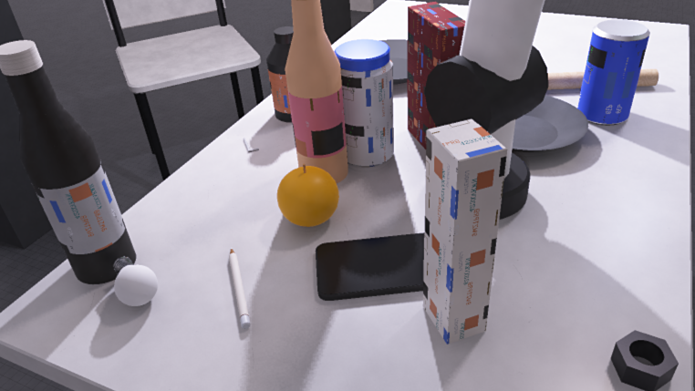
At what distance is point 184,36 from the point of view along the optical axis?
2.14 metres

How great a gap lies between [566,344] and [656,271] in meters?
0.13

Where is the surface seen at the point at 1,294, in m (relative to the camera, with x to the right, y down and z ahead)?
(-1.047, 0.301, 1.741)

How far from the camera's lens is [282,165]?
0.72m

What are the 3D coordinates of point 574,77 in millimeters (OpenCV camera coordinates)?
(329, -172, 821)

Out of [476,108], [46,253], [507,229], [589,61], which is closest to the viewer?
[476,108]

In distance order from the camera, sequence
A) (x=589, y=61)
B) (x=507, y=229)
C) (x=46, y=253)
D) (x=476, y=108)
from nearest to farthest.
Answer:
(x=476, y=108) < (x=507, y=229) < (x=589, y=61) < (x=46, y=253)

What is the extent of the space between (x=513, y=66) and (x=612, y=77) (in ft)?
0.86

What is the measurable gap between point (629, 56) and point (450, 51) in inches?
9.50

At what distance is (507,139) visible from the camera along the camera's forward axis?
22.60 inches

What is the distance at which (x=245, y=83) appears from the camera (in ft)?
9.43

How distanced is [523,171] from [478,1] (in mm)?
202

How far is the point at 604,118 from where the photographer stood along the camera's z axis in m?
0.74

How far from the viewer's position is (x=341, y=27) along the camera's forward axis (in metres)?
2.16

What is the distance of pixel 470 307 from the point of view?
0.46 metres

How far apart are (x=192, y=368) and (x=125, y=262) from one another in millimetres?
138

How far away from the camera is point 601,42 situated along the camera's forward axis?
2.276 ft

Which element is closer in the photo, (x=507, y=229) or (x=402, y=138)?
(x=507, y=229)

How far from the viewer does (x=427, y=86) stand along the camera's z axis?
22.28 inches

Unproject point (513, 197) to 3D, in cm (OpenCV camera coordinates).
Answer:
(17.3, 0.2, 58.8)

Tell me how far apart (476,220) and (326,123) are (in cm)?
26.9

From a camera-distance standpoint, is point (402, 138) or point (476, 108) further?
point (402, 138)
